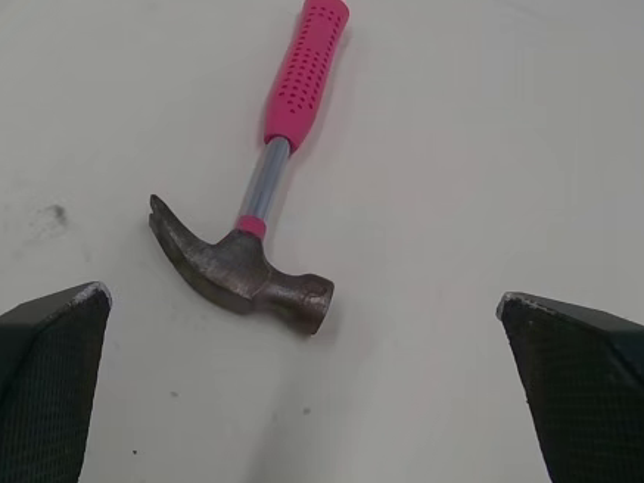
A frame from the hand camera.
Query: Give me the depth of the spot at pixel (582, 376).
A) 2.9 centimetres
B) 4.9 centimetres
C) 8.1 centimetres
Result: C) 8.1 centimetres
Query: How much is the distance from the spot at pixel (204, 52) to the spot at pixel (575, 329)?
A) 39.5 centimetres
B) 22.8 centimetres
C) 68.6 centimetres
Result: B) 22.8 centimetres
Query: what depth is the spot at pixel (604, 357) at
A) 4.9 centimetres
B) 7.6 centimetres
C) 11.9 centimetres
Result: B) 7.6 centimetres
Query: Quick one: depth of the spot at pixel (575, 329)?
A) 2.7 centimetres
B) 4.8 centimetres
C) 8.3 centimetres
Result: C) 8.3 centimetres
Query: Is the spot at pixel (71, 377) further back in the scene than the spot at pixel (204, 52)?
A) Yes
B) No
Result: B) No
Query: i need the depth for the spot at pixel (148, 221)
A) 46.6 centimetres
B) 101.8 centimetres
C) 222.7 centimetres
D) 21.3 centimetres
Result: D) 21.3 centimetres
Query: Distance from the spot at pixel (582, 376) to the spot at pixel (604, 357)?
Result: 0.6 centimetres.
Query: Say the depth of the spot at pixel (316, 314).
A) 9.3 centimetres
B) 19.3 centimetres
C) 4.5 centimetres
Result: B) 19.3 centimetres
